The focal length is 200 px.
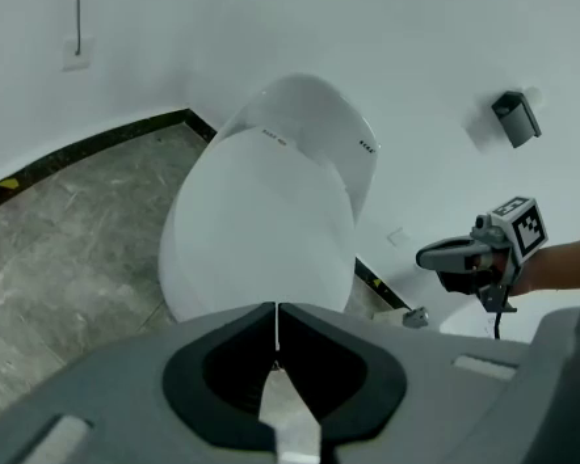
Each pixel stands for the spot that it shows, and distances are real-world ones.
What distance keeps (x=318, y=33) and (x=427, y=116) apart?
52.5 cm

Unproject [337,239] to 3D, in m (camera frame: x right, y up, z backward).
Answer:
(0.104, -0.016, -0.428)

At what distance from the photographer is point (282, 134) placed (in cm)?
48.1

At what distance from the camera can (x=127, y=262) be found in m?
0.50

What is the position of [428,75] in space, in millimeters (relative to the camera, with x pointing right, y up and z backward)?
(518, 551, -511)

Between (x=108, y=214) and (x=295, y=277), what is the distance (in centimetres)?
65.6

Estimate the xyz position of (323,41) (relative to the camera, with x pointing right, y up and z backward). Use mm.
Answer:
(139, 711, -546)

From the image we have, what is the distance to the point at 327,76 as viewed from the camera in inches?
24.85

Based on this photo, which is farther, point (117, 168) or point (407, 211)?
point (407, 211)

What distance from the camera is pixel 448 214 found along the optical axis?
0.80 metres

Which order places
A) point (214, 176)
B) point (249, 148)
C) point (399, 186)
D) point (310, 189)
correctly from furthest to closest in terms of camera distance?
1. point (399, 186)
2. point (310, 189)
3. point (249, 148)
4. point (214, 176)

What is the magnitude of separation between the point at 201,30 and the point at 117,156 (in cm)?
64.0

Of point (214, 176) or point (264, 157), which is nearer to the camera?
point (214, 176)

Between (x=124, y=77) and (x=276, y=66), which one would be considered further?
(x=276, y=66)

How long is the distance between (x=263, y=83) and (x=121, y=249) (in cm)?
84.9

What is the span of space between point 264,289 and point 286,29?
910 millimetres

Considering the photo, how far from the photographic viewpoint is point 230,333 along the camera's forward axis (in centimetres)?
6.8

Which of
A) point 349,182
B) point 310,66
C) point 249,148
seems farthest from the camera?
point 310,66

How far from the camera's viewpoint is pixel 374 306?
1171mm

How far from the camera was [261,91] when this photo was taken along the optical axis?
398mm

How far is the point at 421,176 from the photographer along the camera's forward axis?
75.0 cm

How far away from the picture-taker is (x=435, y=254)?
0.25m

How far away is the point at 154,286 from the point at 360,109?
963 mm
